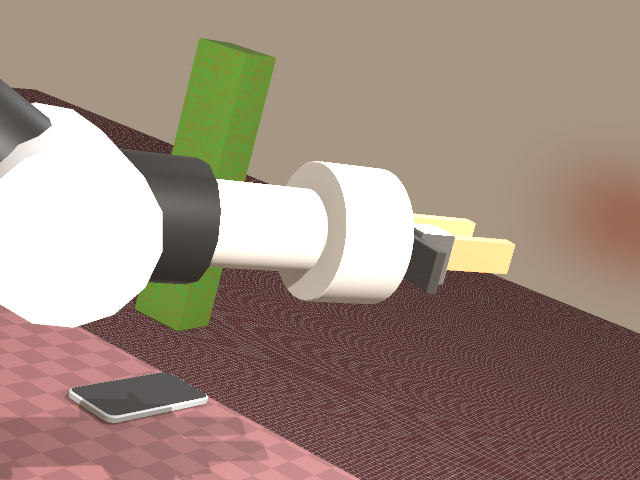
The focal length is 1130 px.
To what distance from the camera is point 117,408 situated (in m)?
1.099

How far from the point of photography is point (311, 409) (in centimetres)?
321.8

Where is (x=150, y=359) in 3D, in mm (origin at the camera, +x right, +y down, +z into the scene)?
(-487, 343, 3261)

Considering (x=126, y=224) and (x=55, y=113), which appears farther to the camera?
(x=55, y=113)

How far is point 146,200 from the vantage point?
0.490m

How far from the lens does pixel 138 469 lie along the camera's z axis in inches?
39.63

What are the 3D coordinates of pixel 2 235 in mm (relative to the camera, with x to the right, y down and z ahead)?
(-132, -2, 471)

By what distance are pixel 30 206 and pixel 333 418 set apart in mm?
2778

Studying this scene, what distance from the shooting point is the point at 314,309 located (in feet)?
13.667

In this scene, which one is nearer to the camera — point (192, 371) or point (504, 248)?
point (504, 248)

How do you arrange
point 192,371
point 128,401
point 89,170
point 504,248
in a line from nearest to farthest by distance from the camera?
point 89,170, point 504,248, point 128,401, point 192,371

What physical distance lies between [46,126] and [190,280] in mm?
101

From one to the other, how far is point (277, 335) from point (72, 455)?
277.3 centimetres

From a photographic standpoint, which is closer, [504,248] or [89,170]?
[89,170]

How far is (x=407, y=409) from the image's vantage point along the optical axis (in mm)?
3421

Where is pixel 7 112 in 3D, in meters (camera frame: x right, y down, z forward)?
(-0.133, -0.054, 0.484)

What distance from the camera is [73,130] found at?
1.653ft

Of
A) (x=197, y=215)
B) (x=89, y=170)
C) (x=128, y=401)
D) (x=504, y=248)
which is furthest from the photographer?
(x=128, y=401)

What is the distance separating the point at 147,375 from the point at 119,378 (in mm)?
29

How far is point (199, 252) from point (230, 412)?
676 mm

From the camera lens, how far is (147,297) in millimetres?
3602

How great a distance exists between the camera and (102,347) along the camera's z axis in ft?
4.147

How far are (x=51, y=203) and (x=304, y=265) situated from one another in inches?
5.91
